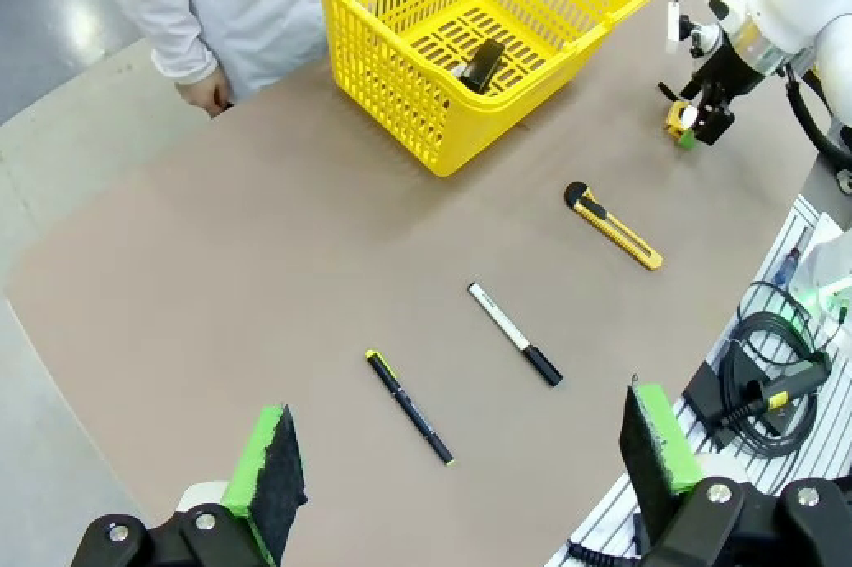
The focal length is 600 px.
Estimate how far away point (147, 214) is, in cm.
59.4
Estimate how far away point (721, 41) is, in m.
0.634
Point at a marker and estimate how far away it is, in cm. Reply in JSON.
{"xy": [528, 350], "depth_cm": 59.4}
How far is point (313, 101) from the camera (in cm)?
69.5
